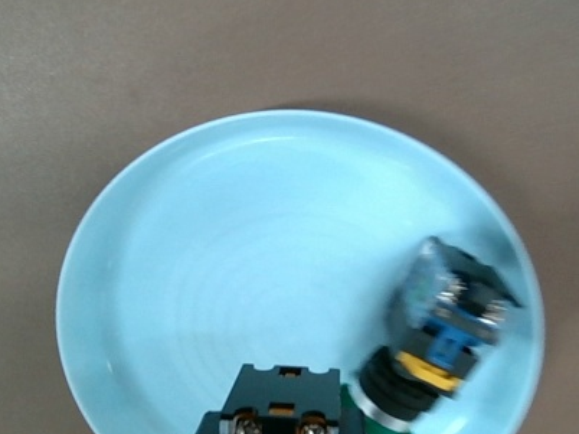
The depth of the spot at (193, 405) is 9.6 inches.
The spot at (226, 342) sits 9.2 inches from the camera.
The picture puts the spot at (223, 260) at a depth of 8.8 inches.
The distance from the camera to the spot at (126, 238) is 8.7 inches.
